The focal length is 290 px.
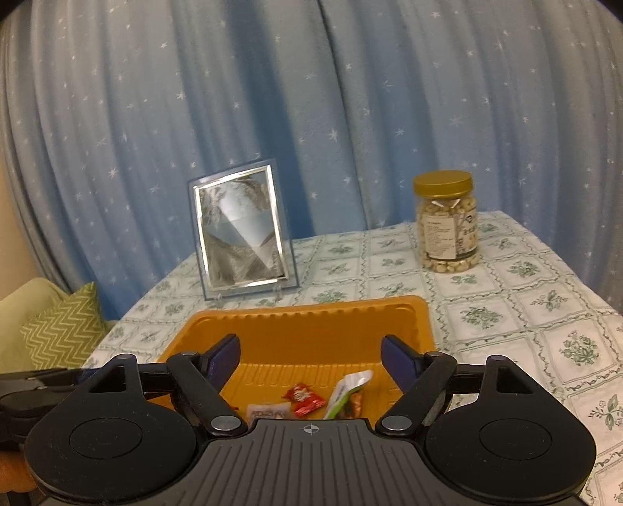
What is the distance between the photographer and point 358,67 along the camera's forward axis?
51.3 centimetres

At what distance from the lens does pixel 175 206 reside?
771mm

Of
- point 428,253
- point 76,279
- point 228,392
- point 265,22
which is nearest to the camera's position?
point 228,392

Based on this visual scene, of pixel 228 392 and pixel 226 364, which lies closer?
pixel 226 364

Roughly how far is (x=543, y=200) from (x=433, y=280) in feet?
1.799

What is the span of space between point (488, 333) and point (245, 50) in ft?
2.517

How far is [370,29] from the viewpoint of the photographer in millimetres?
487

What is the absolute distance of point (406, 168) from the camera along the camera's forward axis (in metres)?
0.653

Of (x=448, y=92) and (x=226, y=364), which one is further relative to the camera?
(x=448, y=92)

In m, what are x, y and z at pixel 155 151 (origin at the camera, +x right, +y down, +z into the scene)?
(-0.438, -0.335, 0.694)

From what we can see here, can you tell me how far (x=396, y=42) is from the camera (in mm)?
502

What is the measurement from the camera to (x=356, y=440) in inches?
2.05

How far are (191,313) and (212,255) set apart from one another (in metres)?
0.111

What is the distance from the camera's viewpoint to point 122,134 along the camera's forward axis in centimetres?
68.2

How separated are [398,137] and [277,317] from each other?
0.542 meters

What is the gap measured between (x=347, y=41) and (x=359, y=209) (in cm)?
39.7

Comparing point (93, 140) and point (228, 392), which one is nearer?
point (228, 392)

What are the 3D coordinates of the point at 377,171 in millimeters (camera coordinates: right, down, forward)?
(151, -223, 626)

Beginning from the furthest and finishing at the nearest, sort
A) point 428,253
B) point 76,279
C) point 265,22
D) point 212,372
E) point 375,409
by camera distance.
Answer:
point 76,279
point 265,22
point 428,253
point 375,409
point 212,372

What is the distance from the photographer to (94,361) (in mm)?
401

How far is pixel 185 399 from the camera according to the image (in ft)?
0.224

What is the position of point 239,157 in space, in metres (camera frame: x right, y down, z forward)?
(-0.177, -0.280, 0.679)

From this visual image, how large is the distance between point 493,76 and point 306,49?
45.4 centimetres
